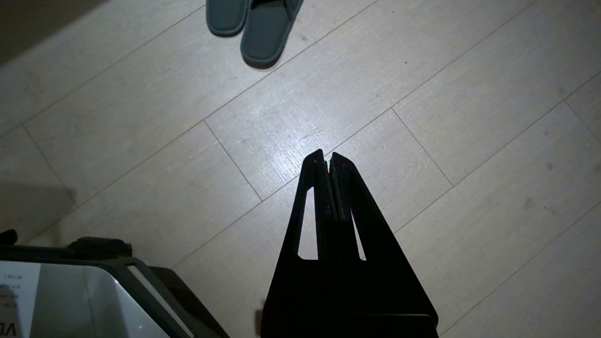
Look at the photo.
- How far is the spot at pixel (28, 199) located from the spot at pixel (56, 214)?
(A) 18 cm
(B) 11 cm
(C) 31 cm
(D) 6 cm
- (D)
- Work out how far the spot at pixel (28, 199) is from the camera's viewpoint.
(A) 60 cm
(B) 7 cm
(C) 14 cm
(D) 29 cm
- (A)
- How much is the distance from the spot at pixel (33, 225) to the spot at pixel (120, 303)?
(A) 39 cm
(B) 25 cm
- (A)
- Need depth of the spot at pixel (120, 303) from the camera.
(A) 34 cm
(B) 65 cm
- (A)
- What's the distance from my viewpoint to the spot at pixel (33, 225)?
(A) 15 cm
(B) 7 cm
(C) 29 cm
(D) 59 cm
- (D)
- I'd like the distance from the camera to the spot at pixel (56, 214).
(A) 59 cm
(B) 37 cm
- (A)
